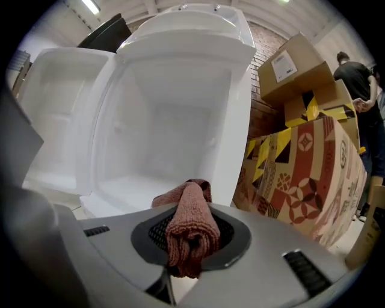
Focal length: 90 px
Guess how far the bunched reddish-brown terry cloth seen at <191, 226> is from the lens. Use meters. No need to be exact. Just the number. 0.05
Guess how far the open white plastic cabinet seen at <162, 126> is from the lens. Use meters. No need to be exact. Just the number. 0.30
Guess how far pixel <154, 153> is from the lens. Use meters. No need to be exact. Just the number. 0.30
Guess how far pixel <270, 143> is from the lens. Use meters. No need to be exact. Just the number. 0.22
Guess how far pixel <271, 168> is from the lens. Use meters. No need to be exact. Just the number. 0.20
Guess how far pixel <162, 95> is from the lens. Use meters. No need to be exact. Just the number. 0.26
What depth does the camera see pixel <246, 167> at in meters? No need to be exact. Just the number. 0.35
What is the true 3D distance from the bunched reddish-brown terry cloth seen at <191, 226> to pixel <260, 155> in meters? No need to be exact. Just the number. 0.31
